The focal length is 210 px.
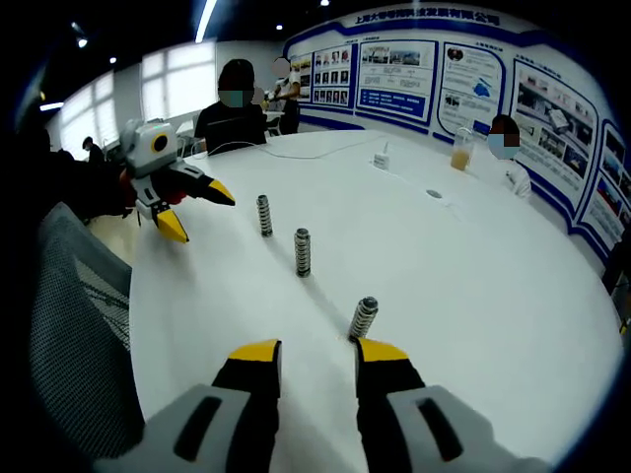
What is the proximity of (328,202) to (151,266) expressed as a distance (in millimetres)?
307

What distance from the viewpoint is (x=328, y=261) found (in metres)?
0.249

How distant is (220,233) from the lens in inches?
11.17

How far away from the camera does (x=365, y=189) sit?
16.11 inches

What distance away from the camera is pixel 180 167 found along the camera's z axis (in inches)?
9.48

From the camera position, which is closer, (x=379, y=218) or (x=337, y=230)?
(x=337, y=230)

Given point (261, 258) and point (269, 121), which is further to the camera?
point (269, 121)

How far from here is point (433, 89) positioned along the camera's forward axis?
146.5cm

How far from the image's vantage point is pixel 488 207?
0.416m

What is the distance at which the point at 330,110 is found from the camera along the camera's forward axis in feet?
9.639

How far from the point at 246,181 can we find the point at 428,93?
2257 millimetres

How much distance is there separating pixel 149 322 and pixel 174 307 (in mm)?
38

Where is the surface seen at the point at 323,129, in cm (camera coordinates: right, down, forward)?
(8.3, -202.1, 329.7)

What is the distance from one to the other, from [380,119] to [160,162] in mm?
2744

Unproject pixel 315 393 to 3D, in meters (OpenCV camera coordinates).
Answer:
(-0.003, 0.119, 0.133)

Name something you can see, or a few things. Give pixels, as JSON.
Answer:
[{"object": "mesh chair", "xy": [80, 326]}]

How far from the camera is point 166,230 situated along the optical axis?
19.4 centimetres

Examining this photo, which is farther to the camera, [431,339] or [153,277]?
[153,277]
